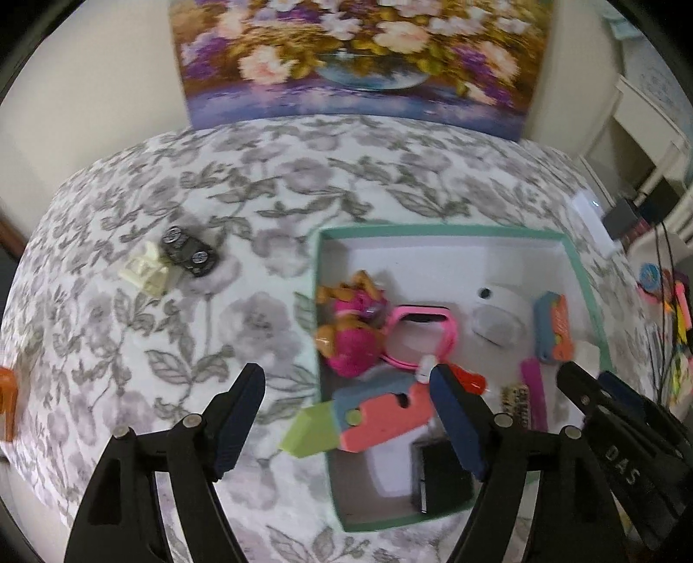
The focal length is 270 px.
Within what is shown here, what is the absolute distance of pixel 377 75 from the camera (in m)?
0.294

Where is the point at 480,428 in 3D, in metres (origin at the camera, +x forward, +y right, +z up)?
(0.069, 0.042, -0.041)

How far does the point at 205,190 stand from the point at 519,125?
1.703ft

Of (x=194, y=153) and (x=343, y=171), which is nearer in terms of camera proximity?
(x=343, y=171)

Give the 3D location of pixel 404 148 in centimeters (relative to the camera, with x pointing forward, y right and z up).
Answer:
(31.1, 8.0, 20.0)

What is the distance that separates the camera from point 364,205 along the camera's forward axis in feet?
0.869

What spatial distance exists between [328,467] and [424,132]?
43.0cm

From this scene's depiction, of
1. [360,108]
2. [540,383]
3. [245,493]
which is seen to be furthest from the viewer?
[360,108]

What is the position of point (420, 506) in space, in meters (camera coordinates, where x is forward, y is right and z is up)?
(0.133, 0.051, -0.140)

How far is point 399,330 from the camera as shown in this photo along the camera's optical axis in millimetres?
211

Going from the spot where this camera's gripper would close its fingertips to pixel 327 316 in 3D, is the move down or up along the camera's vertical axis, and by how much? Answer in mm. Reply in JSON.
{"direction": "up", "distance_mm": 21}

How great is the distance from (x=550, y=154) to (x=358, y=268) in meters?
0.501

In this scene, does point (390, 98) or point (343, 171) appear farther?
point (390, 98)

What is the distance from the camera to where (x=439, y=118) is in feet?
1.141

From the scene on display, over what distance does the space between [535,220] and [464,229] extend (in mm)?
148

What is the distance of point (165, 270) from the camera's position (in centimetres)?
21.9

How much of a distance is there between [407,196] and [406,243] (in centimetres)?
6.9

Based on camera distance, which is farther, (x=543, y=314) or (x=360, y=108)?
(x=360, y=108)

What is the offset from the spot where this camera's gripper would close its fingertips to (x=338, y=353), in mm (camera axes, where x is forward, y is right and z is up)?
(35, -4, 0)

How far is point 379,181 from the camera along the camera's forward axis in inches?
10.95

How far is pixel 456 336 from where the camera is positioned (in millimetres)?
193

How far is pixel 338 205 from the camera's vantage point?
265 mm

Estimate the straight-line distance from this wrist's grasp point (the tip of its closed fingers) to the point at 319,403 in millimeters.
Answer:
41

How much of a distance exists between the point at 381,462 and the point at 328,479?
0.047 m

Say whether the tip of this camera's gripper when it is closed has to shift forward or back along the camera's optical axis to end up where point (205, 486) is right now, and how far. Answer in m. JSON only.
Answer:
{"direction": "back", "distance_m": 0.083}

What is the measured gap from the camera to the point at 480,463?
0.060 m

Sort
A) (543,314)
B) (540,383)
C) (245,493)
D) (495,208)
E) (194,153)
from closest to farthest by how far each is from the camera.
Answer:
1. (245,493)
2. (540,383)
3. (543,314)
4. (495,208)
5. (194,153)
